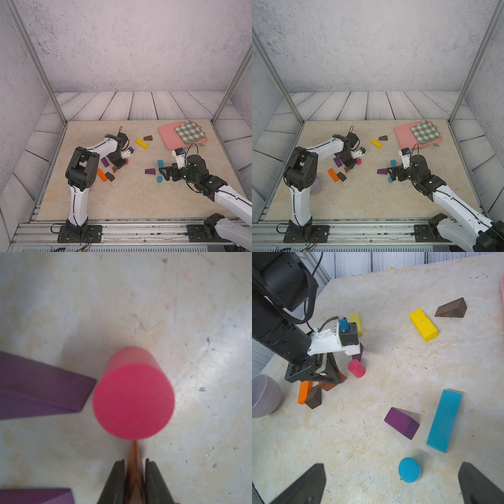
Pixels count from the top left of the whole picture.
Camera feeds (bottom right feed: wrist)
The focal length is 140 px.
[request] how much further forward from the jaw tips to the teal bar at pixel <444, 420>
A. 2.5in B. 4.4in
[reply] B. 4.4in
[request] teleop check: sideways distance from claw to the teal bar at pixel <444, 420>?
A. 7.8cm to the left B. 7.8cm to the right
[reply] B. 7.8cm to the right
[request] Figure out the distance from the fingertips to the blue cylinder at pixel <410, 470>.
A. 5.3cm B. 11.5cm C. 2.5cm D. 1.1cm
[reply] B. 11.5cm
